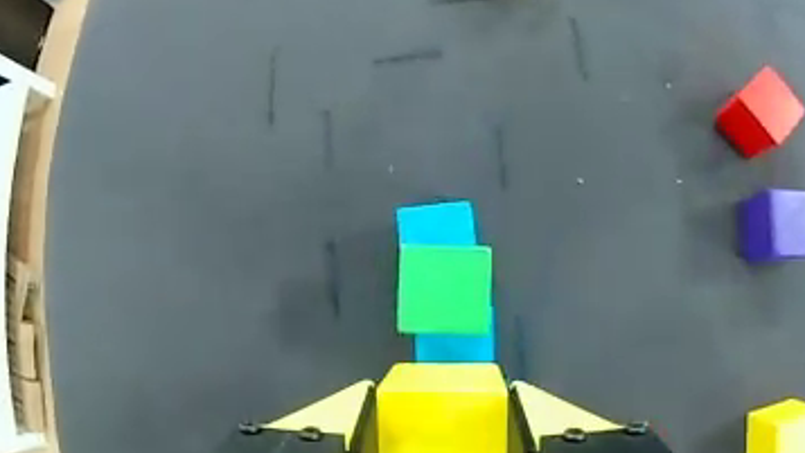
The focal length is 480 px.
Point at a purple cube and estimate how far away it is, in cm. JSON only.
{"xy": [776, 219], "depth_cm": 17.4}
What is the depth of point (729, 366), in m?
0.193
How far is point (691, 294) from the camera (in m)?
0.201
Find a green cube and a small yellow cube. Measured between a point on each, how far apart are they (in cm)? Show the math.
Green cube: at (443, 278), depth: about 15.5 cm
Small yellow cube: at (443, 413), depth: about 10.1 cm
Gap across the image: about 2.4 cm
Depth gap = 15.5 - 10.1 = 5.4 cm
Straight-line distance = sqrt(gap across the image^2 + depth gap^2) = sqrt(2.4^2 + 5.4^2) = 5.9 cm
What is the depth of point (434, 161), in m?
0.223
